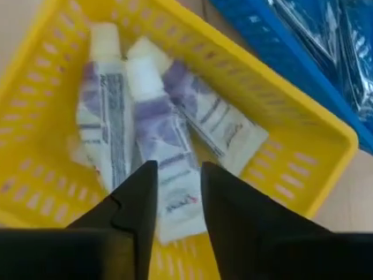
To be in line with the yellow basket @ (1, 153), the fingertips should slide 80 mm left.
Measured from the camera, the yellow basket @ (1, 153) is 128 mm away.
